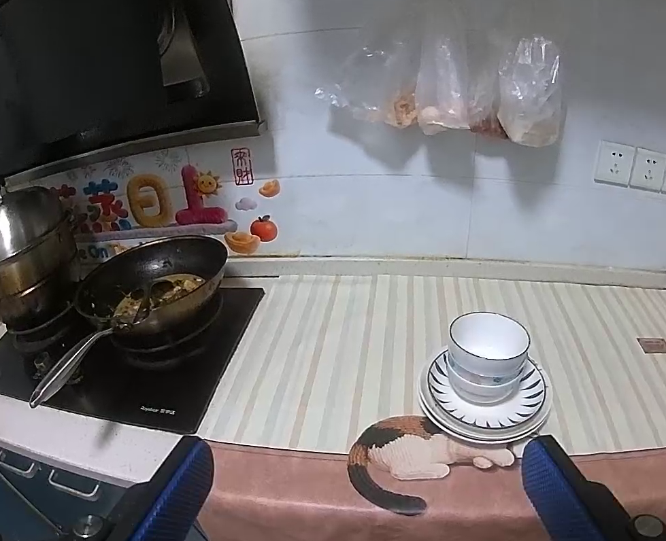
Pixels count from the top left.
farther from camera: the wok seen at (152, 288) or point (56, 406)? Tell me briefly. The wok seen at (152, 288) is more distant.
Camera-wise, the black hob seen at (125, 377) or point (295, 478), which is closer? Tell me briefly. Point (295, 478) is nearer.
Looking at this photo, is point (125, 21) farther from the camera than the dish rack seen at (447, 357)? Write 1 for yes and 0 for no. No dish rack in view, so I can't say.
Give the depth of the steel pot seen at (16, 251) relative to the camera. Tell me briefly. Approximately 0.739m.
